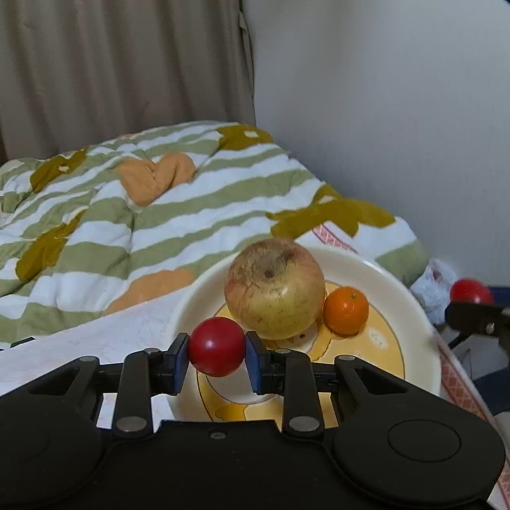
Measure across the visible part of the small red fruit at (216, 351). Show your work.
Physical span ≈ 3.1 cm
Edge pixels: (216, 316), (216, 377)
Apparent span = 377 - 316 = 61 px
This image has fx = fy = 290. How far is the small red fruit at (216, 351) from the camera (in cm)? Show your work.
Depth = focal length * physical span / apparent span = 290 * 3.1 / 61 = 14.7 cm
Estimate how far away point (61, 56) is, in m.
0.769
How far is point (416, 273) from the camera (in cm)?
42.1
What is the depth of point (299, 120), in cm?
89.5
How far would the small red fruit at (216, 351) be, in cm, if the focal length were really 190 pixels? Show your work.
Depth = focal length * physical span / apparent span = 190 * 3.1 / 61 = 9.7 cm
